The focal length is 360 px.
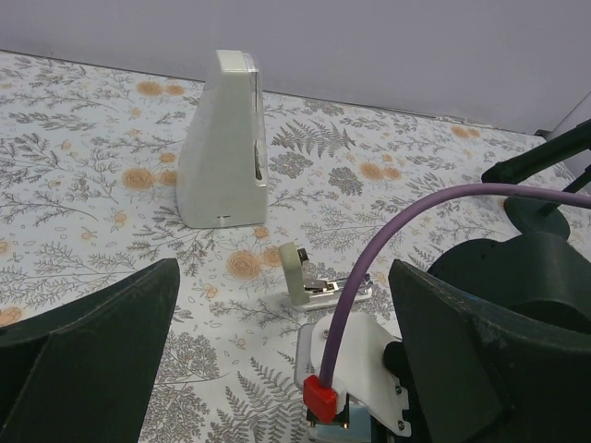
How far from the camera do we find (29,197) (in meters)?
0.413

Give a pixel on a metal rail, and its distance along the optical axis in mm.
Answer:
[319,281], 401 mm

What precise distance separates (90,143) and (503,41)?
0.740m

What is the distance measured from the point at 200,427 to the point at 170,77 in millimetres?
542

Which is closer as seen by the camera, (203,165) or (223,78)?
(223,78)

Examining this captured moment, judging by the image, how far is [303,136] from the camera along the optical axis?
0.612 metres

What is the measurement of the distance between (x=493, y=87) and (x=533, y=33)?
0.364ft

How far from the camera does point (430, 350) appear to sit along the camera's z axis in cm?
10.8

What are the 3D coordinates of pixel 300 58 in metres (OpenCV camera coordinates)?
(0.022, -0.301, 0.653)

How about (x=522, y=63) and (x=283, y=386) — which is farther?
(x=522, y=63)

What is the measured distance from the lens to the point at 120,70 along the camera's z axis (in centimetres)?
59.9

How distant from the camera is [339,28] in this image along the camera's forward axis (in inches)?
24.39

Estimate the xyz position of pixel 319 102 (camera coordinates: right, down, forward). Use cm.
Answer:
(6.0, -23.1, 68.6)

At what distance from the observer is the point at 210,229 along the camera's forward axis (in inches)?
17.71

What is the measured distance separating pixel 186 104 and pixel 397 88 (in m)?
0.420

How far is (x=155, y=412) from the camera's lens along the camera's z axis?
1.044ft

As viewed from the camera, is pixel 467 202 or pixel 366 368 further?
pixel 467 202

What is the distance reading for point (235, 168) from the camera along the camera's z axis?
392 mm
